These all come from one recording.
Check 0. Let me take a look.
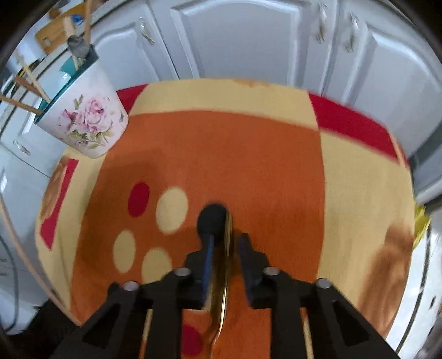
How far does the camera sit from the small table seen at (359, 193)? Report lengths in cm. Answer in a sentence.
Its depth is about 12.0 cm.
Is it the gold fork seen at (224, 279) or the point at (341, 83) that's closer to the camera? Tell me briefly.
The gold fork seen at (224, 279), it seems.
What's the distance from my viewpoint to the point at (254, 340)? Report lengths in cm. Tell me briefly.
9.5 cm or so.
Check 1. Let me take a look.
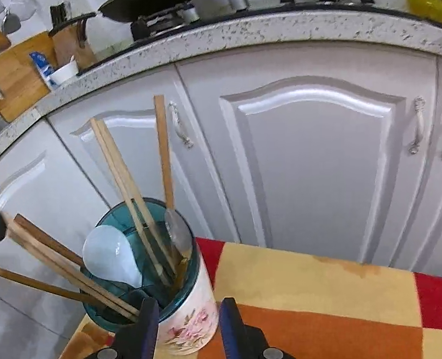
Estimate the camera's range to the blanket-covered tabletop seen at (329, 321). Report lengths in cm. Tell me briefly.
Close to 23.1 cm.
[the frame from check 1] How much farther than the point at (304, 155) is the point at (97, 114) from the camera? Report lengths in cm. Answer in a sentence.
The gap is 8.0 cm.
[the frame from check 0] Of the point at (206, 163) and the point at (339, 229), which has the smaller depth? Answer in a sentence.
I'd say the point at (339, 229).
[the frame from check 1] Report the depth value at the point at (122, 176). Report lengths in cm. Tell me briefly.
Roughly 22.8 cm.
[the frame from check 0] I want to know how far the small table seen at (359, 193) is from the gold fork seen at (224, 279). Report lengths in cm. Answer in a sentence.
That's roughly 14.1 cm.
